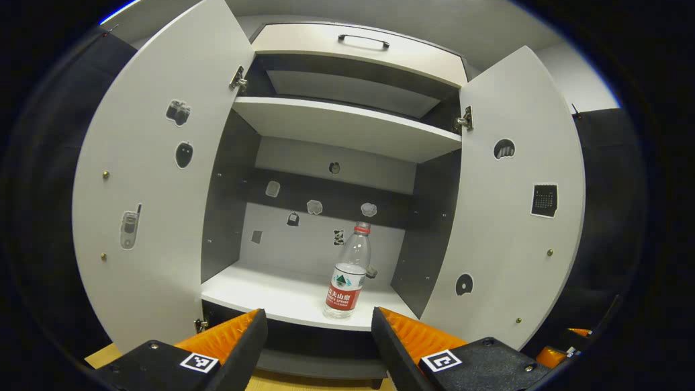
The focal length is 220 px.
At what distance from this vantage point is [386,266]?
0.635 metres

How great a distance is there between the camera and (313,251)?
2.011 ft

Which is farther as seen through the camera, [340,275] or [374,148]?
[374,148]

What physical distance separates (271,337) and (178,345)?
52.6 cm

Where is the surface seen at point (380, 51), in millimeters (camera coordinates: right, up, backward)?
(89, 379, -388)

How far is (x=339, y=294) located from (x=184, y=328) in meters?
0.309

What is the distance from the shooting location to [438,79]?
400 mm

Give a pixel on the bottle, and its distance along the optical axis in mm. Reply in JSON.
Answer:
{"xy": [350, 273], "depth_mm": 357}

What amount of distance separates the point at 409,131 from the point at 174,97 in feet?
1.367

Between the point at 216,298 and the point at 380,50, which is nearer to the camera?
the point at 216,298

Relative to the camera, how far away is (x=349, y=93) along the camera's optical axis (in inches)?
22.27

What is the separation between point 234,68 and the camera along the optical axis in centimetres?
29.5

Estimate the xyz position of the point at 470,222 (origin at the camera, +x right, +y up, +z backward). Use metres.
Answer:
(0.212, -0.048, -0.322)

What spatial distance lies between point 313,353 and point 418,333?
50.4cm

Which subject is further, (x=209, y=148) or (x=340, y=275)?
(x=340, y=275)

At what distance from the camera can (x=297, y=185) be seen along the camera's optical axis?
61.4 cm

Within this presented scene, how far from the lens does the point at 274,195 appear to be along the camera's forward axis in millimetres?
606

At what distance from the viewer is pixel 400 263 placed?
613 mm
